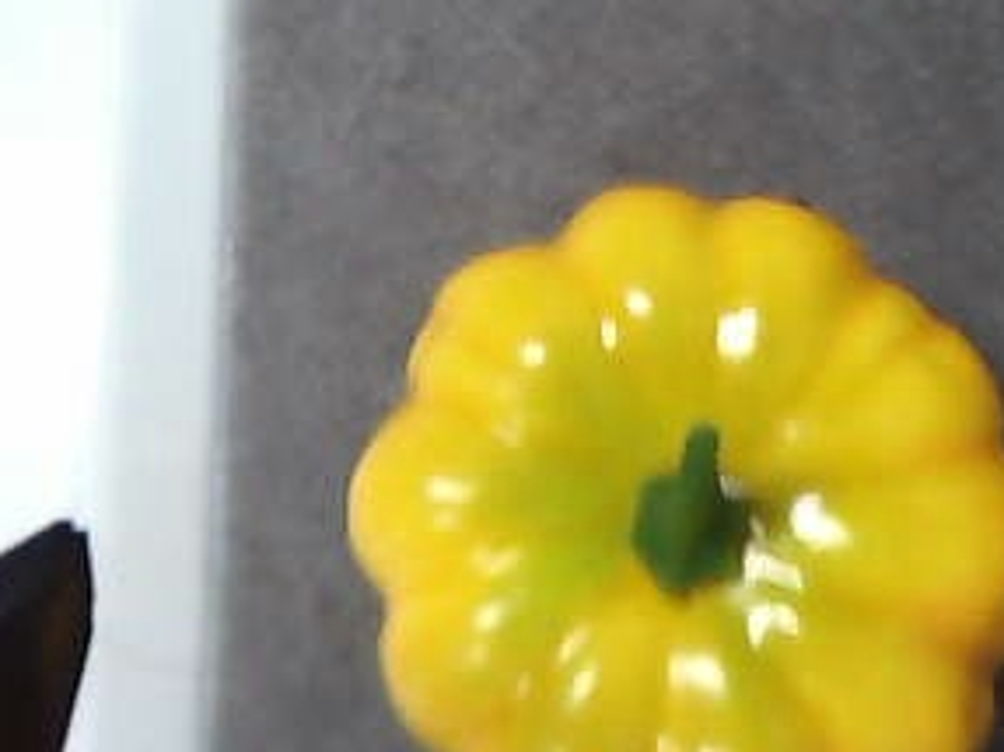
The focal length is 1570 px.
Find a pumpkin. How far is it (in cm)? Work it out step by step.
Pixel: (694, 529)
Edge pixels: (390, 699), (997, 395)
Apparent size = √((997 − 390)² + (699 − 395)²) = 679 px
Physical size ≈ 7.6 cm
Depth = focal length × physical size ÷ apparent size = 1570 × 7.6 ÷ 679 = 17.6 cm
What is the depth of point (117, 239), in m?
0.230
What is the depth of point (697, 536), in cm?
16.6
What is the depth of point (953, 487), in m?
0.171
